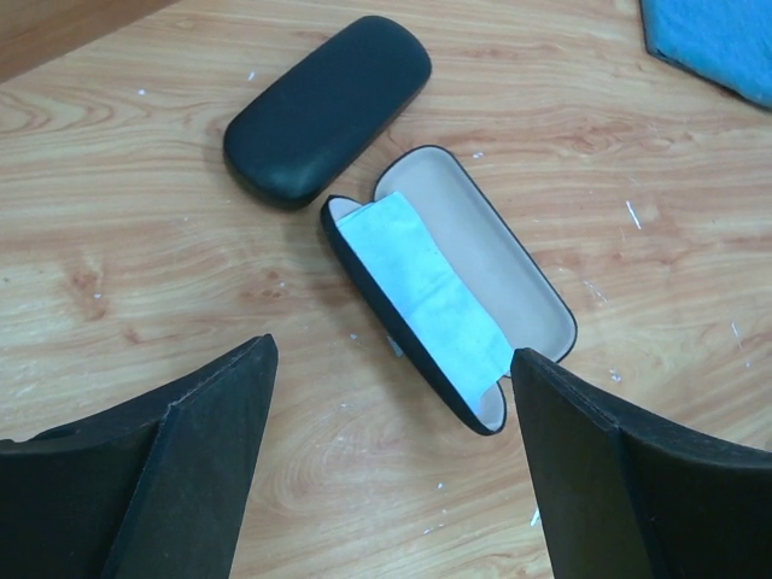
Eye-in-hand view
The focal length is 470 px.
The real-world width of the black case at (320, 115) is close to 6 cm.
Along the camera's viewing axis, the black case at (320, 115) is 27 cm out.
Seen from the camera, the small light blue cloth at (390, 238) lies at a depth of 28 cm.
